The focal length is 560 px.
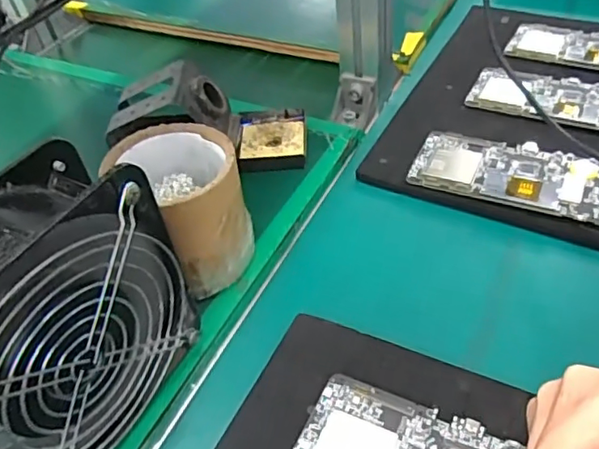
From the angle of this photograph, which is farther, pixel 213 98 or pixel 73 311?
pixel 213 98

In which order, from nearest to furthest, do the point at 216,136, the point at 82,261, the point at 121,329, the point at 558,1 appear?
1. the point at 82,261
2. the point at 121,329
3. the point at 216,136
4. the point at 558,1

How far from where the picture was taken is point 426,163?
0.460m

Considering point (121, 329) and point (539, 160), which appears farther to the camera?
point (539, 160)

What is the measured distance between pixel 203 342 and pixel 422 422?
5.71 inches

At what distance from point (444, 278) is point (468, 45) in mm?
301

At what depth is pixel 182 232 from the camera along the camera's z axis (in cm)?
34.1

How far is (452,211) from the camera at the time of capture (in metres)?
0.442

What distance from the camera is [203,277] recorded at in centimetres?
37.3

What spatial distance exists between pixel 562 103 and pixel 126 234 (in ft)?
1.328

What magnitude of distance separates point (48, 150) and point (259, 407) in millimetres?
186

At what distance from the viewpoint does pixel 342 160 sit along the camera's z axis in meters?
0.484

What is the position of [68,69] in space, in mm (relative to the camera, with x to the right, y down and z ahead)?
(-256, -172, 632)

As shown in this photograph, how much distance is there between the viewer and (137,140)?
1.234ft

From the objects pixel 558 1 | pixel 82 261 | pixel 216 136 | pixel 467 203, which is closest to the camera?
pixel 82 261

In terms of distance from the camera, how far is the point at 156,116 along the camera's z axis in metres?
0.444

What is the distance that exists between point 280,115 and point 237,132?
0.145 ft

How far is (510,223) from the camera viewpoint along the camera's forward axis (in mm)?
422

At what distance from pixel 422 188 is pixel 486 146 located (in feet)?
0.231

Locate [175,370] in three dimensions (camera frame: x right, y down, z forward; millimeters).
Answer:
(-76, 90, 347)

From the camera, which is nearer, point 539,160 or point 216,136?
point 216,136

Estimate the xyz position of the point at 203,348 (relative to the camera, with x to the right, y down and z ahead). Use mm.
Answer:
(-61, 79, 362)

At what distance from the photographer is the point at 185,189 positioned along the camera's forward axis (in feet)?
1.210
